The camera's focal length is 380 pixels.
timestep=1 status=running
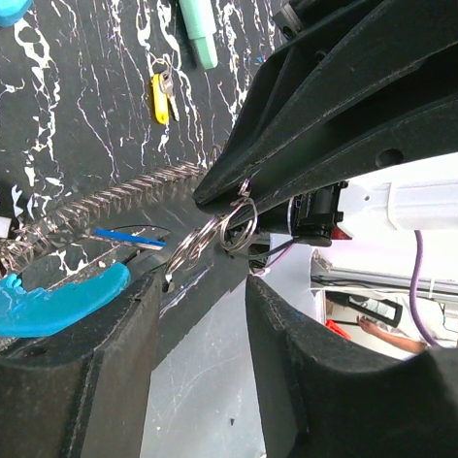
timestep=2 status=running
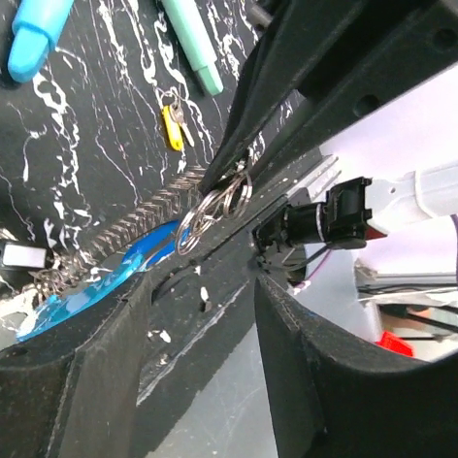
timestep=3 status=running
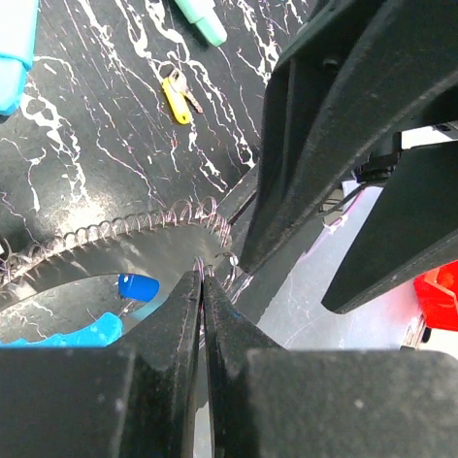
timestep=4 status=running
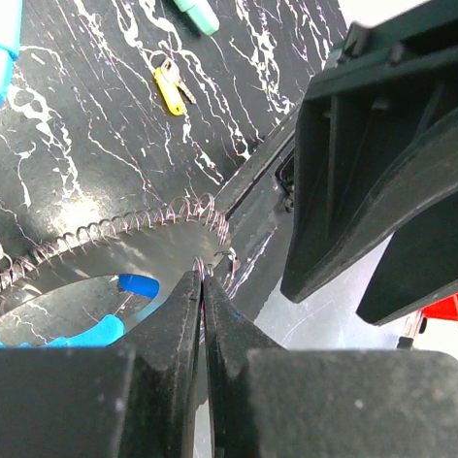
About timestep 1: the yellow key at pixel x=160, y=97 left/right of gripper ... left
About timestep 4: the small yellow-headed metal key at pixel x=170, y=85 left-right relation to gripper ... left
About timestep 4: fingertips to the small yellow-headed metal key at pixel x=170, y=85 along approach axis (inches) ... 11
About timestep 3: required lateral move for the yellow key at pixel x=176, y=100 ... left
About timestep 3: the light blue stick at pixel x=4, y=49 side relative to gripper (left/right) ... left
